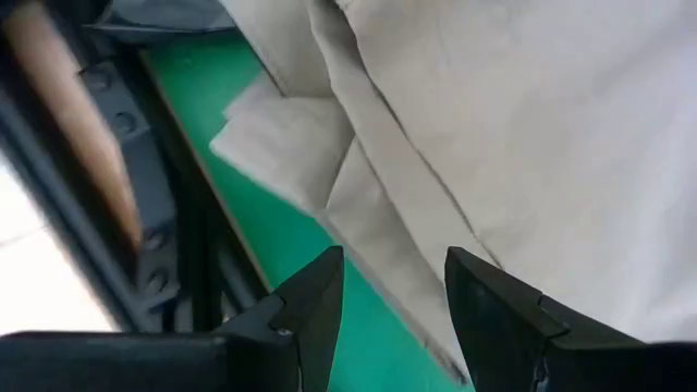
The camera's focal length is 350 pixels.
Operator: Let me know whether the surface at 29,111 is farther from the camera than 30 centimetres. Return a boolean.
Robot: false
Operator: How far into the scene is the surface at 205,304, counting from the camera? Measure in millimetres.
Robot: Roughly 137 millimetres from the viewpoint.
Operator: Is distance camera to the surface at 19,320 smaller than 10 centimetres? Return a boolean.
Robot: false
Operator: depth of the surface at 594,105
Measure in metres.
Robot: Its depth is about 0.175 metres.
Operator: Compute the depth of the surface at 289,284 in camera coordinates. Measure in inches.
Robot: About 3.0 inches from the camera.
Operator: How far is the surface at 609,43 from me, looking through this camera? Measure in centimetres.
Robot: Roughly 16.8 centimetres.
